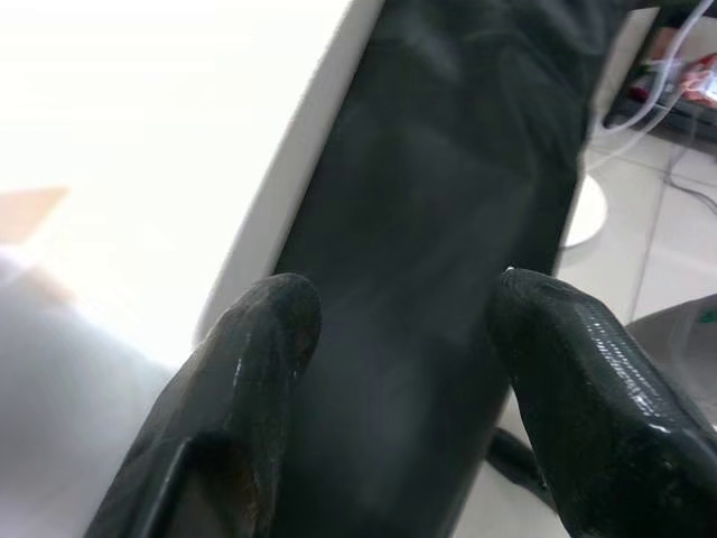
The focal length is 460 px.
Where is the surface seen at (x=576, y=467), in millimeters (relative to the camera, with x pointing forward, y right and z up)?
(66, 31, -29)

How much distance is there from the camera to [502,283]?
0.094 m

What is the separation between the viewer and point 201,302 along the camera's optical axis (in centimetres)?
11.3

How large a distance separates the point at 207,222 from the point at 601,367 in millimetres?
103

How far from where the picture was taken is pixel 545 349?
7.5cm

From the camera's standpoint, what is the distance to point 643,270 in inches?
37.15

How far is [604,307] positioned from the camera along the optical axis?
7.5 cm

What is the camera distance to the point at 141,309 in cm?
11.2

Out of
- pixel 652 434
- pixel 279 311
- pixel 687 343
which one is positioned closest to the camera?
pixel 652 434

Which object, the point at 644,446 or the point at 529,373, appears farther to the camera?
the point at 529,373

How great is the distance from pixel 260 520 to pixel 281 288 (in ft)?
0.132

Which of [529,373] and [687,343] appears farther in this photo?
[687,343]

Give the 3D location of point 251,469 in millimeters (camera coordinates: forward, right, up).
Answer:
(61, -16, -27)

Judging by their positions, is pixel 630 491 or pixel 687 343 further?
pixel 687 343

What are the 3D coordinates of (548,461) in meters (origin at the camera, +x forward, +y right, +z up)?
(0.075, 0.030, -0.032)

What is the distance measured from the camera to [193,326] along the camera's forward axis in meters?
0.110

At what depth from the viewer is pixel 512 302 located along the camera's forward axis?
8.9cm

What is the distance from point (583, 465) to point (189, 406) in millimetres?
55

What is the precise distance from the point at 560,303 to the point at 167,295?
0.091 meters

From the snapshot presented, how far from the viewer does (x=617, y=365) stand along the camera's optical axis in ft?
0.206

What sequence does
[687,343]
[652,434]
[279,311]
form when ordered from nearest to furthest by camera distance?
[652,434] < [279,311] < [687,343]

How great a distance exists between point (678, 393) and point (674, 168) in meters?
1.254

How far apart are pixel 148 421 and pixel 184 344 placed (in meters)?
0.046
